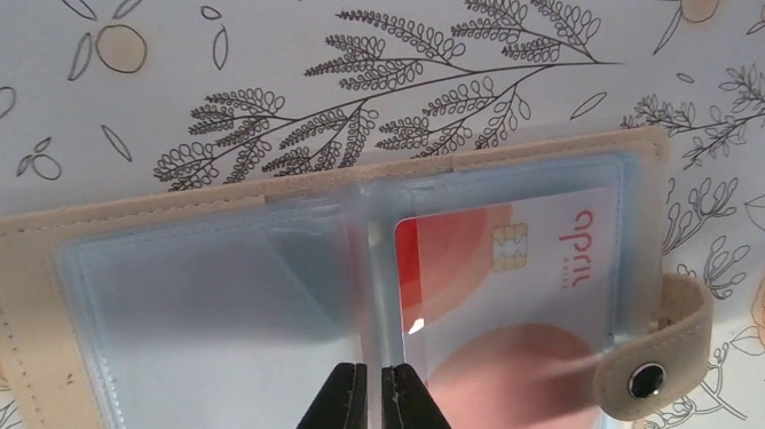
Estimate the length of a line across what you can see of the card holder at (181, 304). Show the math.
Real size ~ 16.8 cm
Edge pixels: (13, 384), (705, 289)
Size in the image = sqrt((705 - 13)**2 + (384 - 289)**2) = 698 px
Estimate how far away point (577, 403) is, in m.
0.135
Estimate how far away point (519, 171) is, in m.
0.114
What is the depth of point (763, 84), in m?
0.131
